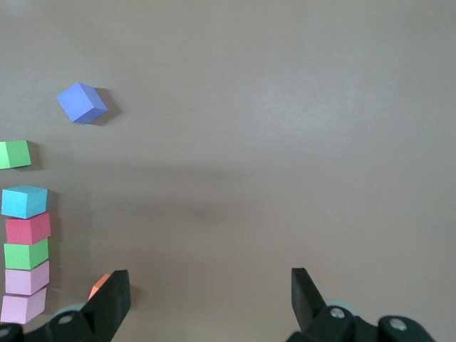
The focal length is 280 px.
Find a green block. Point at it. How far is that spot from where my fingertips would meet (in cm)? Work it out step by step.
Where the fingertips would meet: at (211, 272), depth ~ 16.4 cm
Green block: at (21, 256), depth ~ 63.2 cm
Forward = object depth - fingertip depth = 63.2 - 16.4 = 46.8 cm
Right of the fingertips ~ -47.1 cm
Down from the fingertips ~ 13.6 cm
Straight-line distance = sqrt(forward**2 + right**2 + down**2) = sqrt(46.8**2 + (-47.1)**2 + 13.6**2) = 67.8 cm
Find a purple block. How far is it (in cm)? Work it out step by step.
Pixel: (83, 105)
Edges: (71, 87), (93, 120)
Size in pixels = sqrt((93 - 71)**2 + (120 - 87)**2) = 40 px
True size ~ 8.1 cm
Depth = focal length * true size / size in pixels = 280 * 8.1 / 40 = 56.7 cm
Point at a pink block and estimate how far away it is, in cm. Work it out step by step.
Pixel: (30, 231)
Edges: (27, 218), (30, 244)
Size in pixels = sqrt((30 - 27)**2 + (244 - 218)**2) = 26 px
True size ~ 6.2 cm
Depth = focal length * true size / size in pixels = 280 * 6.2 / 26 = 66.8 cm
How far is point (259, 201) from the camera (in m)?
0.635
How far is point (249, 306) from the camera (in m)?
0.672
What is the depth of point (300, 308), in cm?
13.8
